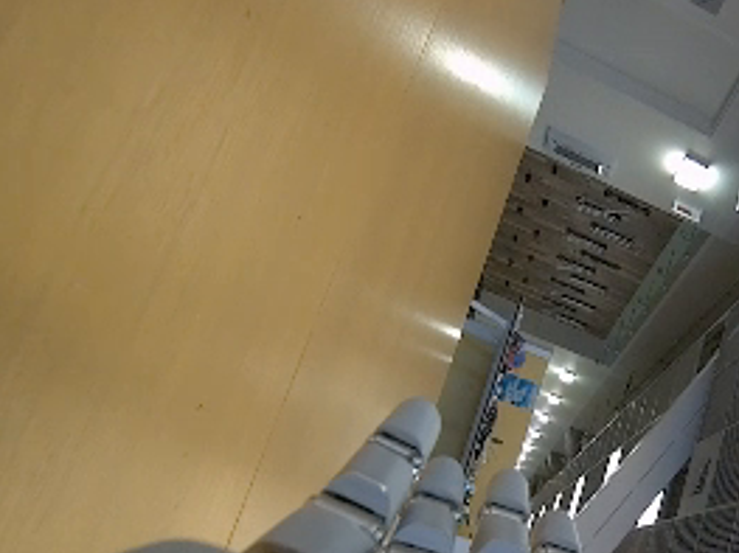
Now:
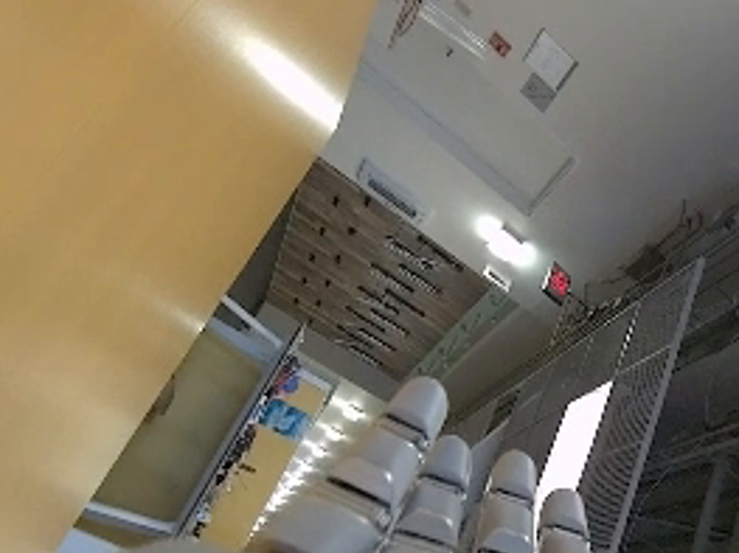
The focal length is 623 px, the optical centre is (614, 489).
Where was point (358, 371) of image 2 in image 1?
[567, 336]
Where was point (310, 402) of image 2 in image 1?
[536, 373]
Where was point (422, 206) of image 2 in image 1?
[605, 157]
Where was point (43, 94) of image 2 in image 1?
[373, 83]
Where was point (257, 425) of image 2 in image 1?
[497, 401]
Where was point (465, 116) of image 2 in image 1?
[636, 49]
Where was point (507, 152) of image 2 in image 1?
[682, 73]
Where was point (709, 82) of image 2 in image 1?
out of view
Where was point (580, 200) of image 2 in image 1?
out of view
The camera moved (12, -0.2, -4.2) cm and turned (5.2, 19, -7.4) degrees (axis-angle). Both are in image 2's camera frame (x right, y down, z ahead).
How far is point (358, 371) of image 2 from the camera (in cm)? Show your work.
Match in image 1: (567, 336)
Lens distortion: small, but non-square pixels can throw off triangulation
Estimated depth ≈ 819.6 cm
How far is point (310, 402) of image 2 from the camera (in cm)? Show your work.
Match in image 1: (536, 373)
Lens distortion: small, but non-square pixels can throw off triangulation
Estimated depth ≈ 530.7 cm
